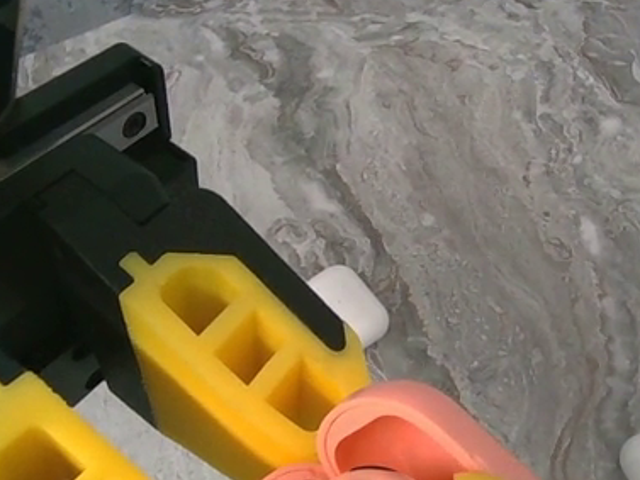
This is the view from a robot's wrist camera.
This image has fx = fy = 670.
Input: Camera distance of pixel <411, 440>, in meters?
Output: 0.096 m
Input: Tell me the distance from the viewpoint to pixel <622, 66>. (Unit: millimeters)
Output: 539 mm
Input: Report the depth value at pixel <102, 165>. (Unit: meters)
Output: 0.124 m
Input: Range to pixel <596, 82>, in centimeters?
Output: 53.1 cm
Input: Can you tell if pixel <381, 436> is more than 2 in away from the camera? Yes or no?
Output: yes
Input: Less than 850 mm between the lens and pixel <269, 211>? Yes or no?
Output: yes
